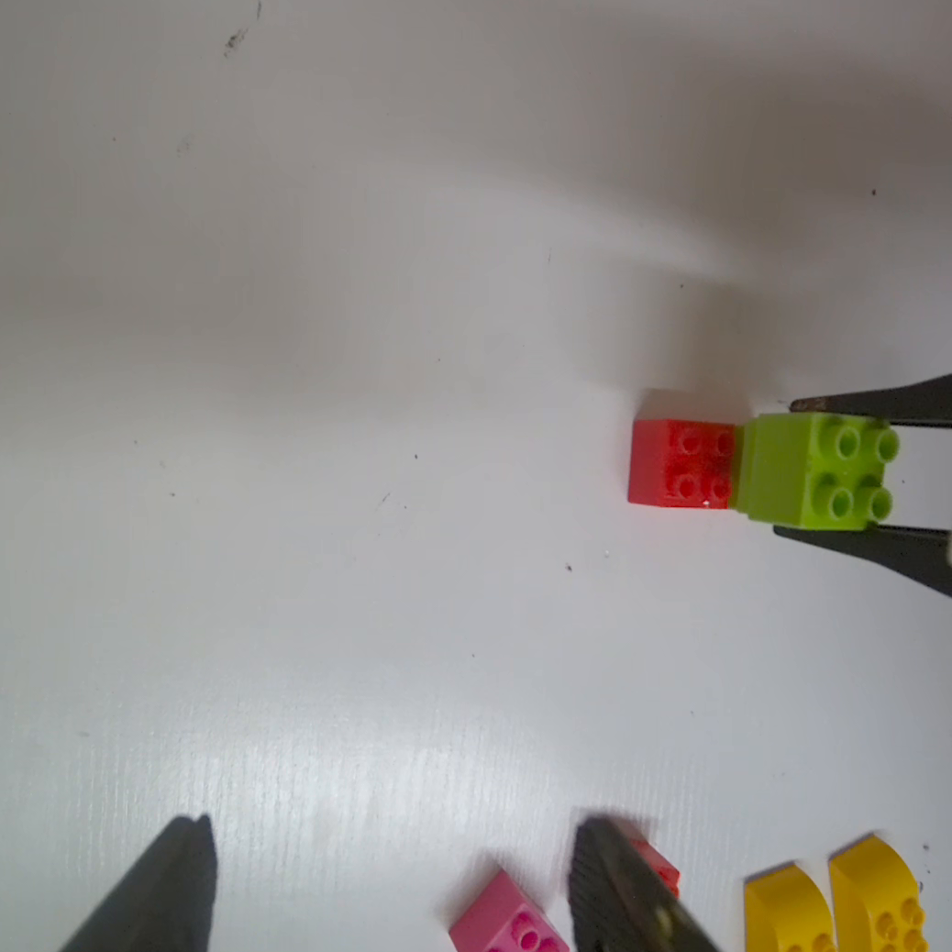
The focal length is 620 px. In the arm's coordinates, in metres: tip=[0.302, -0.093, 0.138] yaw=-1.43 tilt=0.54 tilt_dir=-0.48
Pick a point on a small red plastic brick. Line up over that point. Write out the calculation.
Small red plastic brick: at (680, 455)
Going straight down, the gripper lands at: (276, 642)
Offset right in the image ≈ 0.152 m
Offset up in the image ≈ 0.061 m
Image right, in the arm's axes = (cos(yaw), sin(yaw)) = (cos(-1.43), sin(-1.43)) = (0.140, -0.990)
Image up, in the arm's axes = (-sin(yaw), cos(yaw)) = (0.990, 0.140)
Move = offset right * image right + offset up * image up = 0.152 * (0.140, -0.990) + 0.061 * (0.990, 0.140) = (0.082, -0.142) m
Target = tip + move = (0.302, -0.093) + (0.082, -0.142) = (0.384, -0.235) m
Distance to move = sqrt(0.082^2 + (-0.142)^2) = 0.164 m
Lined up already (within 0.02 m)? 0.164 >= 0.02, so no
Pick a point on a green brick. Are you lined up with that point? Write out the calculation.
Green brick: at (814, 459)
Going straight down, the gripper lands at: (276, 642)
Offset right in the image ≈ 0.172 m
Offset up in the image ≈ 0.058 m
Image right, in the arm's axes = (cos(yaw), sin(yaw)) = (cos(-1.43), sin(-1.43)) = (0.140, -0.990)
Image up, in the arm's axes = (-sin(yaw), cos(yaw)) = (0.990, 0.140)
Move = offset right * image right + offset up * image up = 0.172 * (0.140, -0.990) + 0.058 * (0.990, 0.140) = (0.082, -0.162) m
Target = tip + move = (0.302, -0.093) + (0.082, -0.162) = (0.384, -0.255) m
Distance to move = sqrt(0.082^2 + (-0.162)^2) = 0.182 m
Lined up (within 0.02 m)? 0.182 >= 0.02, so no
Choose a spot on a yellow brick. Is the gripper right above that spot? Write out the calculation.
Yellow brick: at (882, 945)
Going straight down, the gripper lands at: (276, 642)
Offset right in the image ≈ 0.276 m
Offset up in the image ≈ -0.153 m
Image right, in the arm's axes = (cos(yaw), sin(yaw)) = (cos(-1.43), sin(-1.43)) = (0.140, -0.990)
Image up, in the arm's axes = (-sin(yaw), cos(yaw)) = (0.990, 0.140)
Move = offset right * image right + offset up * image up = 0.276 * (0.140, -0.990) + (-0.153) * (0.990, 0.140) = (-0.113, -0.295) m
Target = tip + move = (0.302, -0.093) + (-0.113, -0.295) = (0.189, -0.388) m
Distance to move = sqrt((-0.113)^2 + (-0.295)^2) = 0.316 m
Lined up (within 0.02 m)? 0.316 >= 0.02, so no
